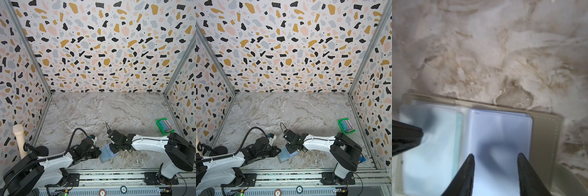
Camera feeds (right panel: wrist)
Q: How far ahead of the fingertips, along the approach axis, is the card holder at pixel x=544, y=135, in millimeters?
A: 14 millimeters.
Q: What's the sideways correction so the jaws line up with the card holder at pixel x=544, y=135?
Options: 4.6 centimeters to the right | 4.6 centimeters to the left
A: 4.6 centimeters to the right
